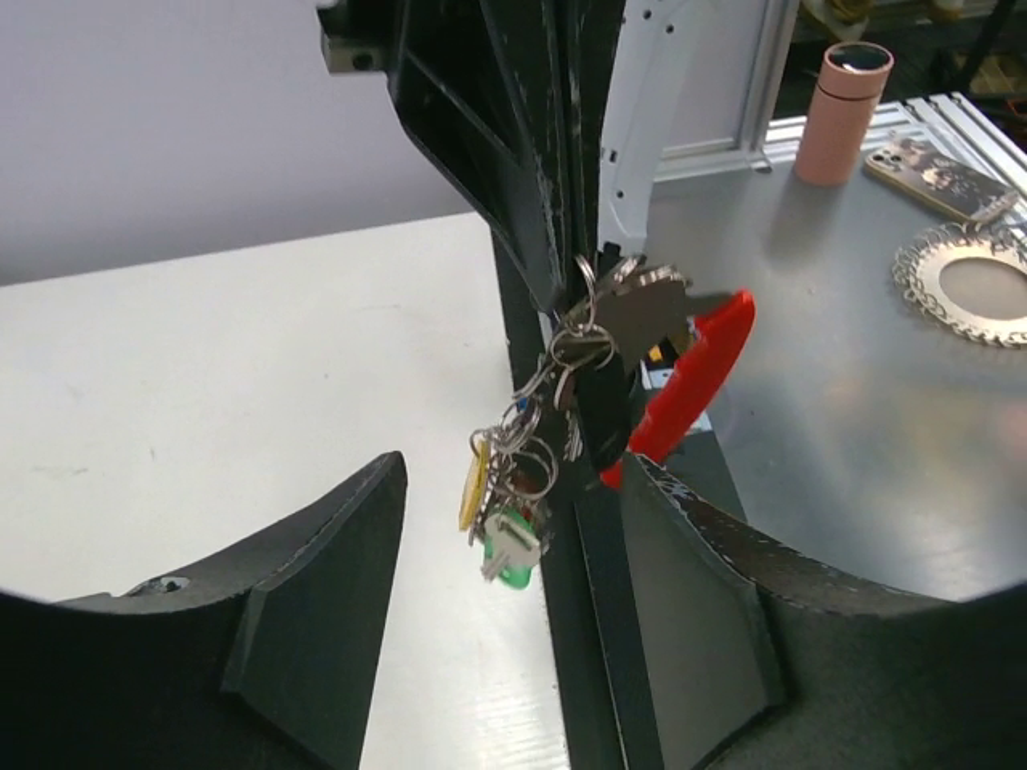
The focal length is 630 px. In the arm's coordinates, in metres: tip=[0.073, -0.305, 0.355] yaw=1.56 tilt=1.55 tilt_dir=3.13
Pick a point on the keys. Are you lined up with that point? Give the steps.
Keys: pixel (539, 449)
Spot straight below the gripper: (560, 736)
Error right in the image ~ 0.006 m, after correcting for the viewing angle (in raw pixels, the point is left of the landing spot)
Error up in the image ~ 0.025 m
Image right, in the arm's axes = (cos(yaw), sin(yaw)) = (cos(1.56), sin(1.56)) = (0.011, 1.000)
Image up, in the arm's axes = (-sin(yaw), cos(yaw)) = (-1.000, 0.011)
Move = error right * image right + error up * image up = 0.006 * (0.011, 1.000) + 0.025 * (-1.000, 0.011) = (-0.025, 0.006) m
New position = tip + move = (0.073, -0.305) + (-0.025, 0.006) = (0.048, -0.299) m
Distance to move = sqrt((-0.025)**2 + 0.006**2) = 0.026 m
Lined up (within 0.02 m)? 0.026 >= 0.02, so no
